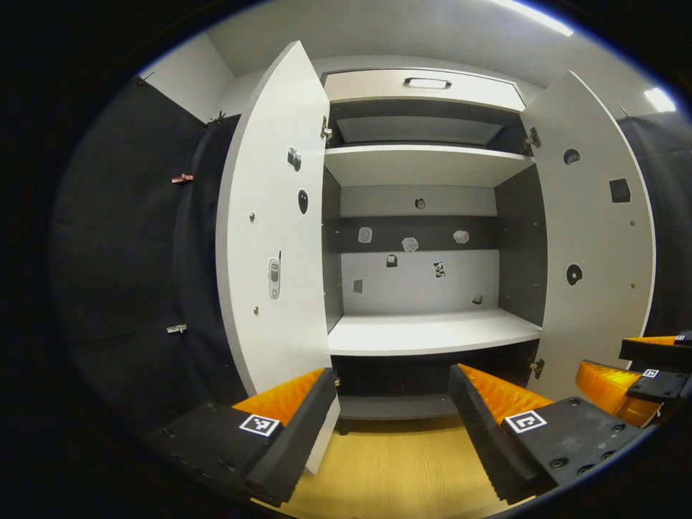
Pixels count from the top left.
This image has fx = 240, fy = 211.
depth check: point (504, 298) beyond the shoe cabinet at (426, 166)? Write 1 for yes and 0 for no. 1
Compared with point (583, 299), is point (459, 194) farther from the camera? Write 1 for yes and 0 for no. 1
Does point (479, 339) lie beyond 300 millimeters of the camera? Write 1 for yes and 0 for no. 1
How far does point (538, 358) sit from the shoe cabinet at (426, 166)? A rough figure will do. 592 millimeters
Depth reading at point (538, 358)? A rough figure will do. 336 millimeters
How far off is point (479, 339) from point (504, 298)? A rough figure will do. 278 millimeters
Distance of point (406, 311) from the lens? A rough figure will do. 688 millimeters
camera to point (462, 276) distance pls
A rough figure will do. 652 millimeters
